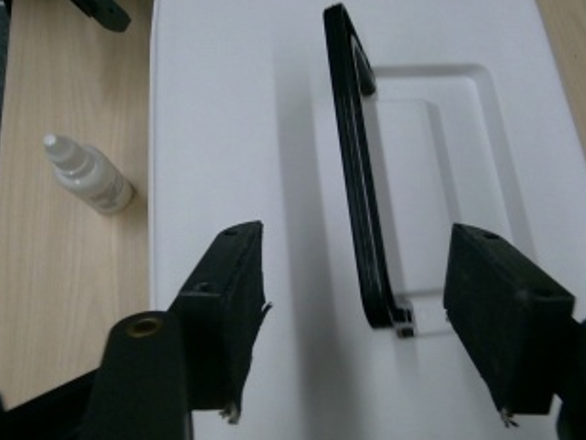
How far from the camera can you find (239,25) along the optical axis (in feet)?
0.557

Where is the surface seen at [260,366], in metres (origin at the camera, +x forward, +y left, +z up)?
(0.123, 0.009, -0.044)

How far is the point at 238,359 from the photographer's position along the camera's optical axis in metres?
0.079

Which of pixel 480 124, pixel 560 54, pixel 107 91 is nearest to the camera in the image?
pixel 480 124

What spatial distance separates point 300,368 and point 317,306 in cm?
2.0

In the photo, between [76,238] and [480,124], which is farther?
[76,238]

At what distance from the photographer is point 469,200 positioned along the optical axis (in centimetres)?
15.6

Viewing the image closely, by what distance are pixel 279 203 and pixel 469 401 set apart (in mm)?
88

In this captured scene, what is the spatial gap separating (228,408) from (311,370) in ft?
0.203

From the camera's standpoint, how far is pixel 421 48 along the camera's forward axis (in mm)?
165

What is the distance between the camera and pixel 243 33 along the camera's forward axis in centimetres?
16.9

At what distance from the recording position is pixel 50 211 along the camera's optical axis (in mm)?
300

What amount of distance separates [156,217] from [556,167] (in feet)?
0.504

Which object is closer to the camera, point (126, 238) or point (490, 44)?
point (490, 44)

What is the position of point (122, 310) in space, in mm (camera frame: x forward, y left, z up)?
(282, 114, -61)

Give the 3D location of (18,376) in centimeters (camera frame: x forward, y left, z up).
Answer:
(26.9, 17.5, -10.0)

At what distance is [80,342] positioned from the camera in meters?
0.276

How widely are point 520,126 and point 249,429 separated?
0.148 meters

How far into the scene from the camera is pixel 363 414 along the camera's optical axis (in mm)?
133

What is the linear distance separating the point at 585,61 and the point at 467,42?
0.277m

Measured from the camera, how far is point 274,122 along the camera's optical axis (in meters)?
0.157

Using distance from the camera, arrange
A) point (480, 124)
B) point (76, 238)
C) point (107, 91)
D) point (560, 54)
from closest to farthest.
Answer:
point (480, 124) → point (76, 238) → point (107, 91) → point (560, 54)

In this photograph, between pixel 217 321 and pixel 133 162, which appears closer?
pixel 217 321
